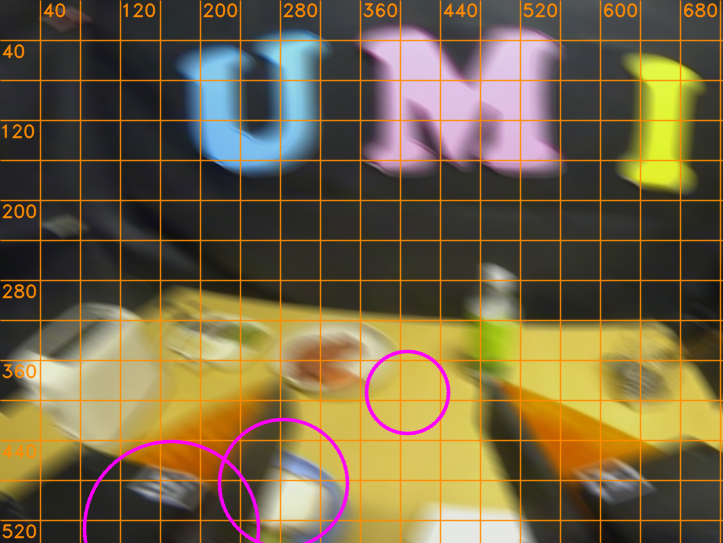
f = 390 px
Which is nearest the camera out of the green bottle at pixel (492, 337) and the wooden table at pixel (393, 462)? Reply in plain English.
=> Of the two, the green bottle at pixel (492, 337) and the wooden table at pixel (393, 462), the one nearest the camera is the wooden table.
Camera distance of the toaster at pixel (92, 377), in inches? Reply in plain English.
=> The depth at the toaster at pixel (92, 377) is 15.6in.
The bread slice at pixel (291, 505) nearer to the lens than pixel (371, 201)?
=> Yes
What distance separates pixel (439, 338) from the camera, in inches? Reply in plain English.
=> Pixel (439, 338) is at a depth of 27.8in.
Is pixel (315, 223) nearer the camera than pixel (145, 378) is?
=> No
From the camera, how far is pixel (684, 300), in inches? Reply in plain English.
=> From the lens, pixel (684, 300) is about 26.3in away.
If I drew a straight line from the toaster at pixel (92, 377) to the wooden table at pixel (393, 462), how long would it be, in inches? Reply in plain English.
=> The direct distance between the toaster at pixel (92, 377) and the wooden table at pixel (393, 462) works out to 15.8in.
